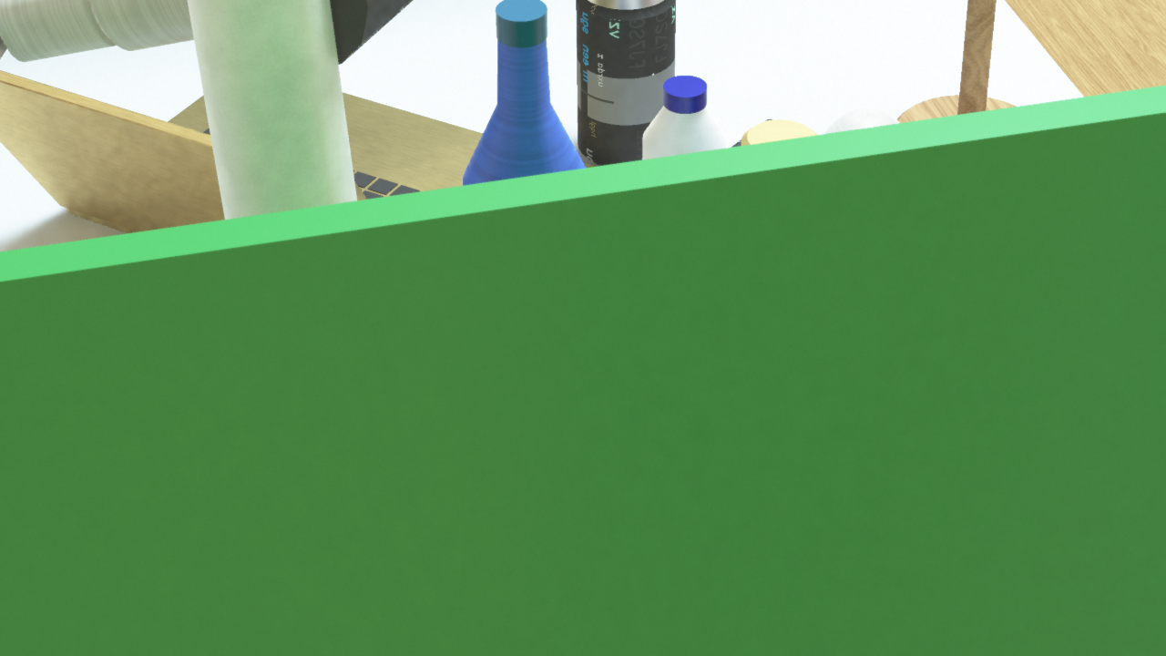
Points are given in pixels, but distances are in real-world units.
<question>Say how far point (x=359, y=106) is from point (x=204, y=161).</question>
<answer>36 cm</answer>
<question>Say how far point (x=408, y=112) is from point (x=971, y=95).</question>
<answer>42 cm</answer>
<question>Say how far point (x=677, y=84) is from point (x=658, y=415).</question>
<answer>70 cm</answer>
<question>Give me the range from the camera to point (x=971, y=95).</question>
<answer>186 cm</answer>
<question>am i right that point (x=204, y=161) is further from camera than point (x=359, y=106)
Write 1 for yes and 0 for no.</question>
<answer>0</answer>
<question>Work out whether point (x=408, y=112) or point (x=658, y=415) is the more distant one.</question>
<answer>point (x=408, y=112)</answer>
